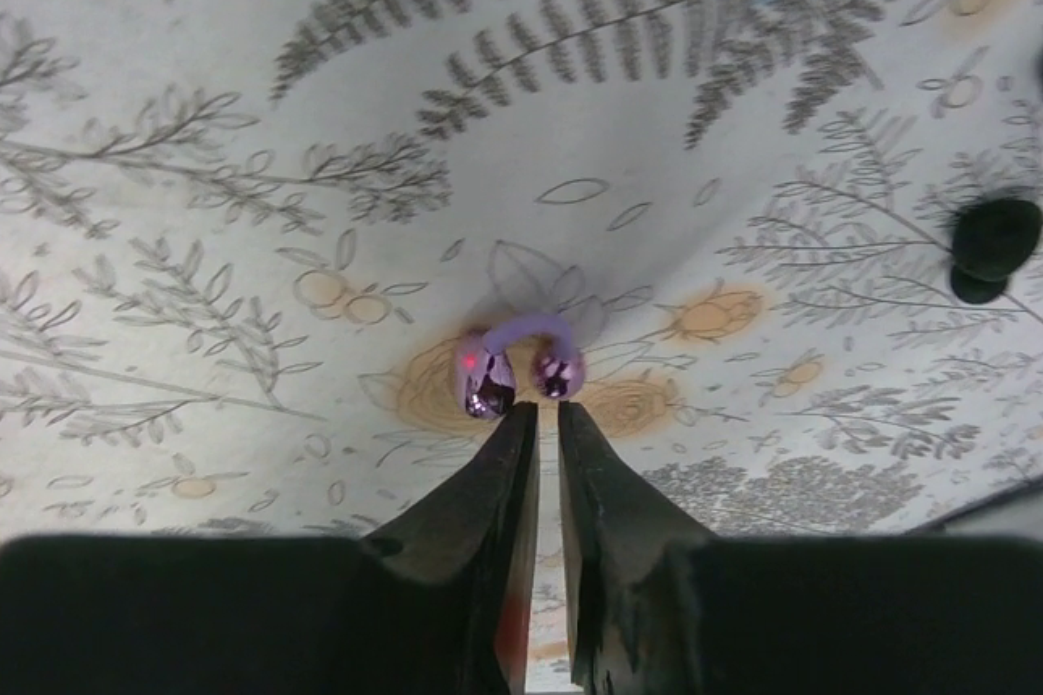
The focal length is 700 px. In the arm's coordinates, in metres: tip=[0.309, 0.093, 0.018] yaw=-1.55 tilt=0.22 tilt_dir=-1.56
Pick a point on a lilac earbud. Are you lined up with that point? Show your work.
Lilac earbud: pixel (485, 382)
Where the gripper would land: (540, 386)
Error right in the image ≈ -0.012 m
Error up in the image ≈ 0.008 m
Image right, in the arm's axes = (cos(yaw), sin(yaw)) = (cos(-1.55), sin(-1.55)) = (0.021, -1.000)
Image up, in the arm's axes = (-sin(yaw), cos(yaw)) = (1.000, 0.021)
Move = error right * image right + error up * image up = -0.012 * (0.021, -1.000) + 0.008 * (1.000, 0.021) = (0.008, 0.012) m
Goal = tip + move = (0.309, 0.093) + (0.008, 0.012) = (0.317, 0.105) m
Length of the move = sqrt(0.008^2 + 0.012^2) = 0.014 m
Lined up (within 0.02 m)? 0.014 < 0.02, so yes
